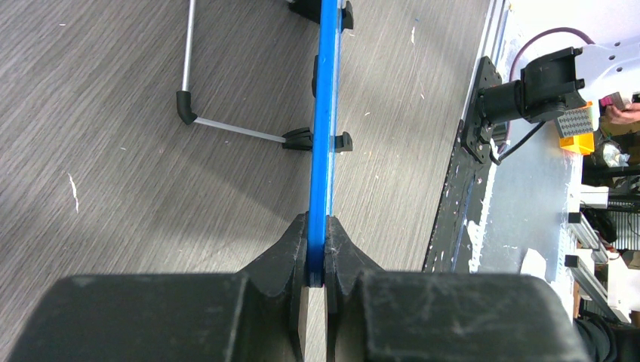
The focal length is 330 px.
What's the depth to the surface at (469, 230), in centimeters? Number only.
51.2
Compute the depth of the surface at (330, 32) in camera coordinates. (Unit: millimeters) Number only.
116
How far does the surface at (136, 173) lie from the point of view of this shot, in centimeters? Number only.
23.7
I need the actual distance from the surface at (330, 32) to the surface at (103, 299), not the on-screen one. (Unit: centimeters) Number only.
10.9
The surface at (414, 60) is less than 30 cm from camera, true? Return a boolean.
false
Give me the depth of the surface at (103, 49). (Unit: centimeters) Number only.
23.0
